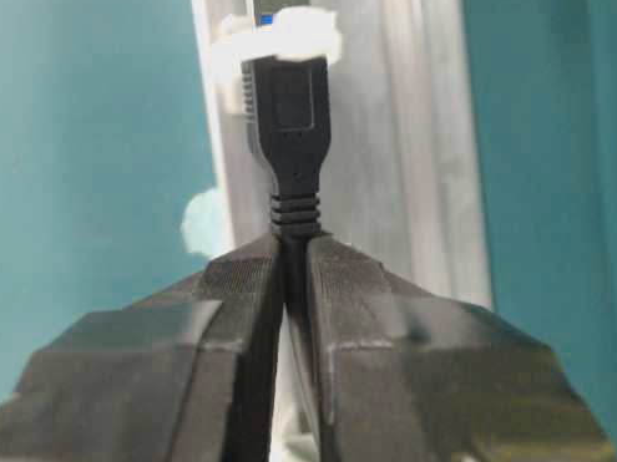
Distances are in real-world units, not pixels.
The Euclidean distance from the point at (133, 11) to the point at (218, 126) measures 3.6 cm.
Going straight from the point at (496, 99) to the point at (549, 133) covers 1.7 cm.
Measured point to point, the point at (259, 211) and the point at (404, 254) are 3.6 cm apart.
